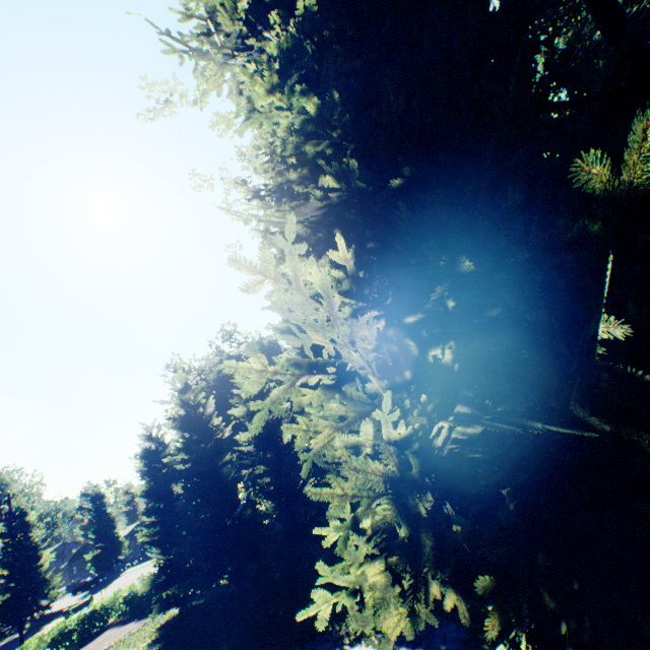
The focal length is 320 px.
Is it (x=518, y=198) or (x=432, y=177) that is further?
(x=432, y=177)

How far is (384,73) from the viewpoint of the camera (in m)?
6.58

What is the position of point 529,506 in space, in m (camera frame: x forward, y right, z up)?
(4.04, 2.54, -2.25)

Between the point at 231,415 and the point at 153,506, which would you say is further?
the point at 231,415

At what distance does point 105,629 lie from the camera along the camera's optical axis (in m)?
24.7

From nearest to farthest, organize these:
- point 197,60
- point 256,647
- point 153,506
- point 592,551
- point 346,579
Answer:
point 592,551
point 346,579
point 197,60
point 256,647
point 153,506

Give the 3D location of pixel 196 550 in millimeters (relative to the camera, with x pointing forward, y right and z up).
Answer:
(18156, -7177, -12624)

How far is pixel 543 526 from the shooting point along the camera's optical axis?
13.0ft

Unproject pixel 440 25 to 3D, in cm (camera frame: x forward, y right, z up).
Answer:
(499, 177, 459)

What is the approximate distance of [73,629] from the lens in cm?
2380

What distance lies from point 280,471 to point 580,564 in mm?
17496

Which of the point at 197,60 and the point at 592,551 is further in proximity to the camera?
the point at 197,60

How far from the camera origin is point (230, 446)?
1490 inches

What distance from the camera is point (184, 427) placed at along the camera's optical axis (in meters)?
21.9

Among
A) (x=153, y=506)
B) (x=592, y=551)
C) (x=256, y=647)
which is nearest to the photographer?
(x=592, y=551)

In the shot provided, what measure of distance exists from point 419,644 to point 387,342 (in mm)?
9196

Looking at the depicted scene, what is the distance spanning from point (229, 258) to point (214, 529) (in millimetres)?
20843

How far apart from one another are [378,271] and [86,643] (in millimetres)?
34149

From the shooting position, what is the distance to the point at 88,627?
24.5 m

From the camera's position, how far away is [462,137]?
627 cm

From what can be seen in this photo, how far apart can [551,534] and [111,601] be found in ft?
116

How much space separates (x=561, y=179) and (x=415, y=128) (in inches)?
99.7

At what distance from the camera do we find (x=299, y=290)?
4.64m
